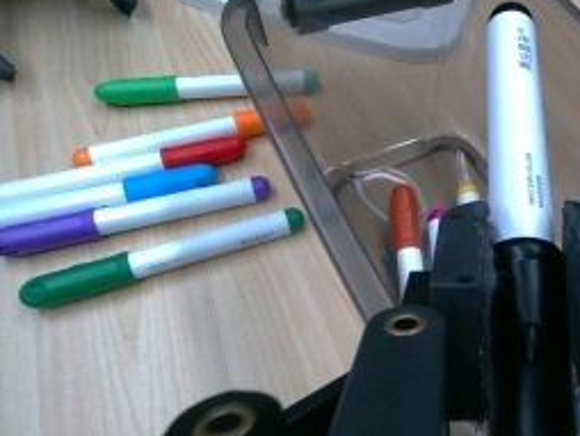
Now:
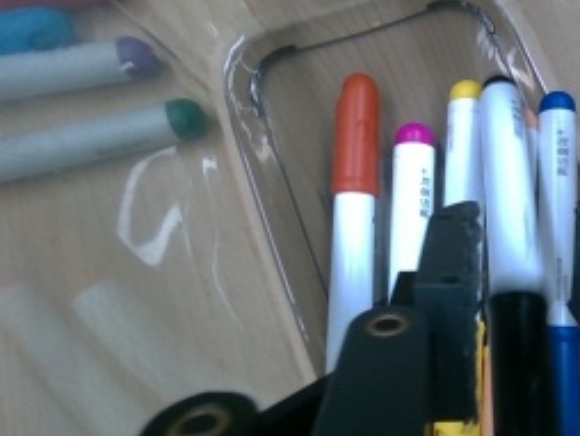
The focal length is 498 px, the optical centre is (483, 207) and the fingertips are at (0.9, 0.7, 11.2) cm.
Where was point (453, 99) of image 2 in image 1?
[461, 193]
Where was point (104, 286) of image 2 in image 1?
[243, 328]
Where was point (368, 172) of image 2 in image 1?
[416, 236]
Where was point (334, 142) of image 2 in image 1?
[391, 223]
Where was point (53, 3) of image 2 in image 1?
[208, 161]
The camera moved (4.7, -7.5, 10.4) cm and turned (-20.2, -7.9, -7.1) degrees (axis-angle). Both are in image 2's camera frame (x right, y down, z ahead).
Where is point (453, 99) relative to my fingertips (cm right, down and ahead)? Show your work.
In image 1: (461, 193)
Lens distortion: small
Corrected for the turn = (461, 193) rotated by (20.2, 7.9, 7.1) degrees = (545, 9)
Parallax in x = 545 - 453 = 92 px
Pixels from centre = 545 - 483 = 62 px
Depth = (focal length · move right - pixels from centre · move ahead) / parallax = (498 · 4.7 - 62 · 10.4) / 92 = (2340.6 - 644.8) / 92 = 1695.8 / 92 = 18.4 cm
Right of the camera = (x - centre x) · depth / focal length = (453 - 483) · 18.4 / 498 = -1.1 cm
Down from the camera = (y - centre y) · depth / focal length = (99 - 207) · 18.4 / 498 = -4.0 cm
Offset = (right, down, depth) - fingertips = (-1.1, -4.0, 18.4) - (0.9, 0.7, 11.2) = (-2.0, -4.7, 7.2) cm
Between the fingers? no
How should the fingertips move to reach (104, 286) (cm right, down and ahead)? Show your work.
In image 1: (243, 328)
Lens distortion: small
Corrected for the turn = (243, 328) rotated by (20.2, 7.9, 7.1) degrees = (324, 124)
Parallax in x = 324 - 104 = 220 px
Pixels from centre = 324 - 483 = -159 px
Depth = (focal length · move right - pixels from centre · move ahead) / parallax = (498 · 4.7 - (-159) · 10.4) / 220 = (2340.6 - (-1653.6)) / 220 = 3994.2 / 220 = 18.2 cm
Right of the camera = (x - centre x) · depth / focal length = (104 - 483) · 18.2 / 498 = -13.9 cm
Down from the camera = (y - centre y) · depth / focal length = (286 - 207) · 18.2 / 498 = 2.9 cm
Offset = (right, down, depth) - fingertips = (-13.9, 2.9, 18.2) - (0.9, 0.7, 11.2) = (-14.8, 2.2, 7.0) cm
Between the fingers? no
